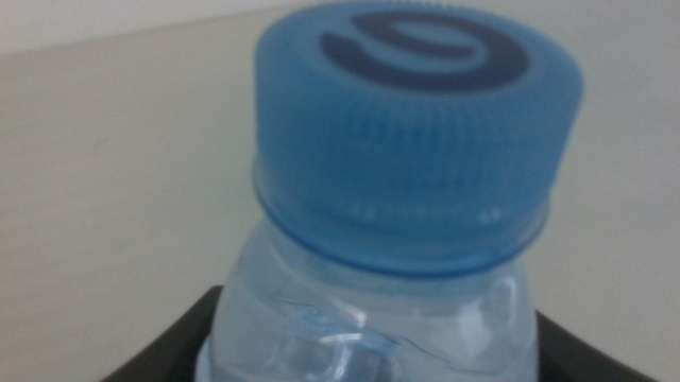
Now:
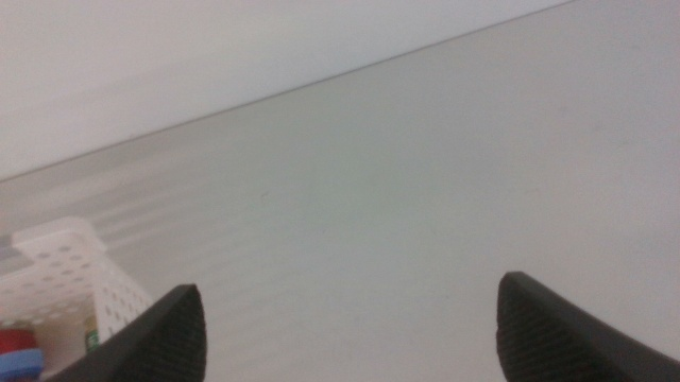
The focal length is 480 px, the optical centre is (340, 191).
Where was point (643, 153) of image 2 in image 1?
[575, 126]
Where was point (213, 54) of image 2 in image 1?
out of view
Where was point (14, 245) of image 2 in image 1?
out of view
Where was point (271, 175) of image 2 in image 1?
[96, 130]
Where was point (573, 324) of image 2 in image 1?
on the gripper
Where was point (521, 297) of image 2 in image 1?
on the gripper
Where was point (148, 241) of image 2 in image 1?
out of view
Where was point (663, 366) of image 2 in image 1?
on the gripper
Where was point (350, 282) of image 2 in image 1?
[185, 267]
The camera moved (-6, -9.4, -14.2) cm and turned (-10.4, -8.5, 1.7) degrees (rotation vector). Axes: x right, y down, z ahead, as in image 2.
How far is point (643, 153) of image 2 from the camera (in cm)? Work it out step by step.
Same point in image 1: (575, 126)
Lens distortion: small
Without the rotation = (575, 126) rotated by (10.4, 8.5, -1.7) degrees = (681, 14)
Parallax in y = 14 − 153 = -139 px
Pixels from centre = 14 − 191 = -177 px
Depth = (focal length × move down − pixels from centre × move ahead) ÷ parallax = (480 × (-9.4) − (-177) × (-14.2)) ÷ (-139) = (-4512 − 2513.4) ÷ (-139) = -7025.4 ÷ (-139) = 50.5 cm
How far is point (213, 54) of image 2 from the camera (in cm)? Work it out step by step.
Same point in image 1: out of view, so can't triangulate
Depth by eye ≈ 48.2 cm
